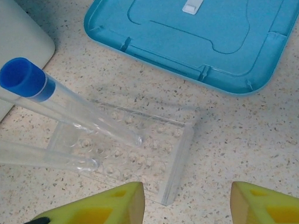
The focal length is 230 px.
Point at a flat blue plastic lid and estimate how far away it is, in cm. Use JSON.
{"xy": [212, 18], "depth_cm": 27.9}
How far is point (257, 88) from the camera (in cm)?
24.6
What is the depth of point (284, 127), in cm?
23.5
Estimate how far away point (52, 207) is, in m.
0.242
